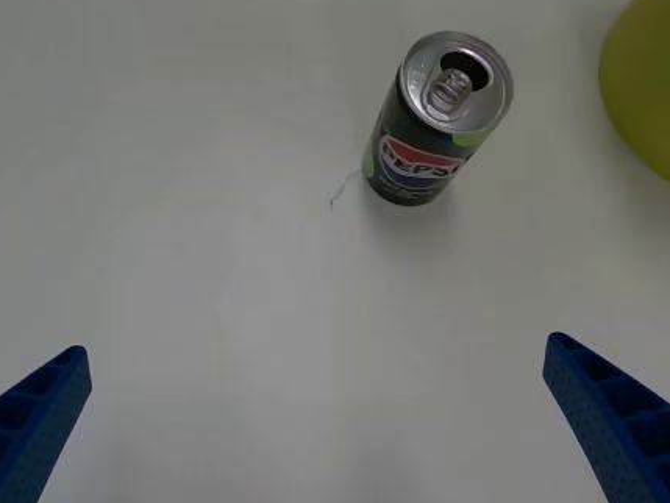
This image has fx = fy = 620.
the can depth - 27 cm
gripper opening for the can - 5 cm
